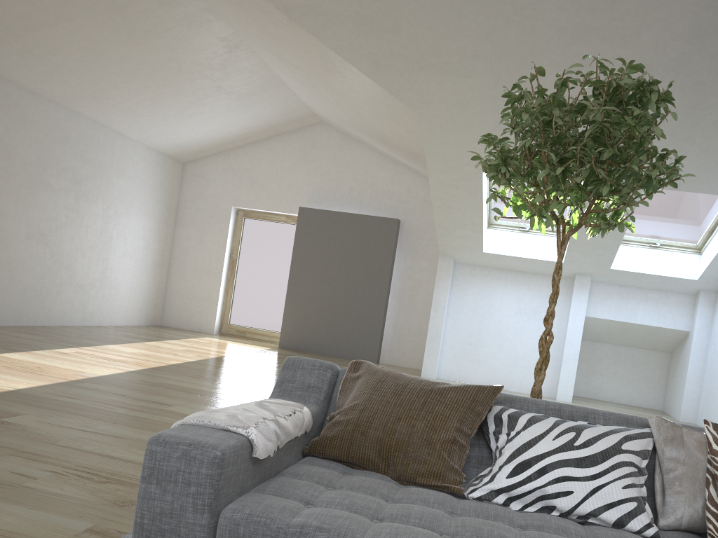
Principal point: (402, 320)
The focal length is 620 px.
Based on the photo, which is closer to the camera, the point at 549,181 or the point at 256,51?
the point at 549,181

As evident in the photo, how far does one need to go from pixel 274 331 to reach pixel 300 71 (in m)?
4.58

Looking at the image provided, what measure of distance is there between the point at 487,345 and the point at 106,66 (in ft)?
19.0

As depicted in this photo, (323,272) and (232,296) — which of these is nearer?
(323,272)

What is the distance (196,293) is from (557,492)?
9.55m

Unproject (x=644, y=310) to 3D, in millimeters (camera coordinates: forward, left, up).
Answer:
(8271, -3216, 132)

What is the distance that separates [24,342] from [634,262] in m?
7.03

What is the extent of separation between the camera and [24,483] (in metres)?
2.51

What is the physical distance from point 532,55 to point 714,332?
15.2 feet

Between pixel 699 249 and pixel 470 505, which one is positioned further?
pixel 699 249

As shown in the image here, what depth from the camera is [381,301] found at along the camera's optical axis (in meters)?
9.50

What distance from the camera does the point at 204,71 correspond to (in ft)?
25.1

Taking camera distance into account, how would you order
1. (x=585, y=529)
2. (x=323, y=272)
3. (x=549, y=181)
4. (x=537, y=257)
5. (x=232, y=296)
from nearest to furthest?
(x=585, y=529), (x=549, y=181), (x=537, y=257), (x=323, y=272), (x=232, y=296)

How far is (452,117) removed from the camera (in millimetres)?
5897

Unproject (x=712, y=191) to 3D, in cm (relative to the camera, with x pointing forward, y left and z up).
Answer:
(611, -305, 127)

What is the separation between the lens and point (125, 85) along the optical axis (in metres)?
7.56

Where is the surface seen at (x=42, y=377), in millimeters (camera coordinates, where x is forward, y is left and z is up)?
(4687, 2709, -427)

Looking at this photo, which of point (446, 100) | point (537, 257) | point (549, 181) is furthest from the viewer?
point (537, 257)

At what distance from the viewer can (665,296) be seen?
8.22 meters

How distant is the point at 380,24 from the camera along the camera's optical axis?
503 centimetres

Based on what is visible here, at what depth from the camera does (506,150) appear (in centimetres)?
262

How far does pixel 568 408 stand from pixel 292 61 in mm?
5915

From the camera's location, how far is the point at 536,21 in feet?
15.4
